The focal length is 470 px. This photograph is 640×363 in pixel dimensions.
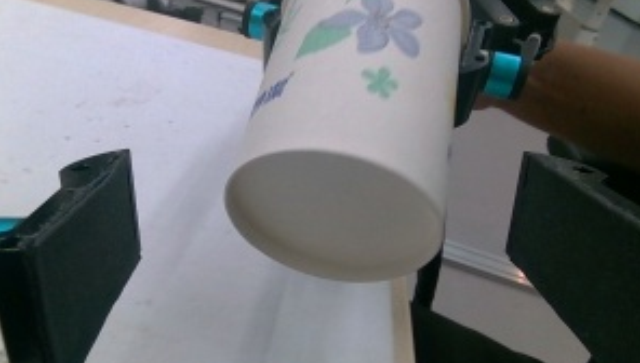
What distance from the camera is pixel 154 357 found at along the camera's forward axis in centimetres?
19.8

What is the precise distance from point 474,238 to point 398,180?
1336 millimetres

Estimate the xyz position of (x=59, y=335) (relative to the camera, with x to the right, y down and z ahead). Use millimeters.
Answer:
(-39, 23, 68)

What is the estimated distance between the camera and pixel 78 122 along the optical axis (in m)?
0.321

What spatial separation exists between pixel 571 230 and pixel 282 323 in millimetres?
169

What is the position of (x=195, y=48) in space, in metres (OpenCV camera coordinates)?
(-0.131, -0.140, 0.482)

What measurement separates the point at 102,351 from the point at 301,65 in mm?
154

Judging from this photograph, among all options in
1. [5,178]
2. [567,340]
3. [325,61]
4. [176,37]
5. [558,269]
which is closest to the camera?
[558,269]

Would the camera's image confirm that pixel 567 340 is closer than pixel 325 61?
No

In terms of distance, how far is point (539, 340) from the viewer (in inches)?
43.59

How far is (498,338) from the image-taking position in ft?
3.555

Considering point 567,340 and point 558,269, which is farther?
point 567,340

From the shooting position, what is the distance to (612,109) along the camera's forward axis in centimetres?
32.5

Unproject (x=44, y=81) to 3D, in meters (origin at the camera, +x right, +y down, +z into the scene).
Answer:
(-0.219, -0.080, 0.353)

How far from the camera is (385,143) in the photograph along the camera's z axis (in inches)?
4.00

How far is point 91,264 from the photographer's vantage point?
3.11 inches

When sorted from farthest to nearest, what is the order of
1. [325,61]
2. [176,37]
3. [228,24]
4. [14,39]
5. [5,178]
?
[228,24] > [176,37] > [14,39] > [5,178] > [325,61]

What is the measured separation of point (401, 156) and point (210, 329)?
0.502 feet

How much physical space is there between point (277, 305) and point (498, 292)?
108.6 centimetres

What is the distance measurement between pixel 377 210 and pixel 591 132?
291 millimetres

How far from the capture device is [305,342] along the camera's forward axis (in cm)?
22.7

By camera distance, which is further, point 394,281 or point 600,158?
point 600,158

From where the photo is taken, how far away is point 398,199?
10.5 centimetres
